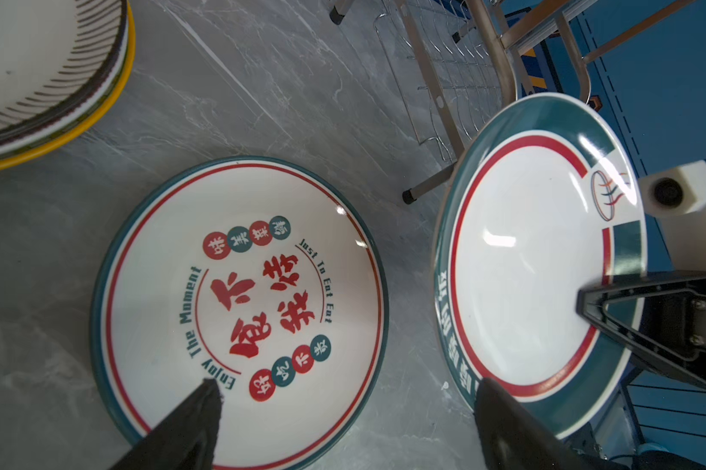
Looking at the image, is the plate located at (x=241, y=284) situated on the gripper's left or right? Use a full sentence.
From the hand's current position, the plate located at (x=241, y=284) is to the left.
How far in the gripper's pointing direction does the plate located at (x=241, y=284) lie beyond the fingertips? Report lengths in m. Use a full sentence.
Ignoring sideways offset, the plate located at (x=241, y=284) is ahead of the fingertips along the gripper's pointing direction by 0.101 meters.
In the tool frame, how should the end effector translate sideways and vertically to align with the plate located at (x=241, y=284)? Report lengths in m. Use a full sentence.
The in-plane displacement from the gripper axis to the plate located at (x=241, y=284) amounts to 0.076 meters left and 0.034 meters down.
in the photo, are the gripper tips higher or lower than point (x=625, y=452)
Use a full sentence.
In the photo, the gripper tips appear higher than point (x=625, y=452).
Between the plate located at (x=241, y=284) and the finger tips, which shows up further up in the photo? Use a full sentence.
The plate located at (x=241, y=284) is further up in the photo.
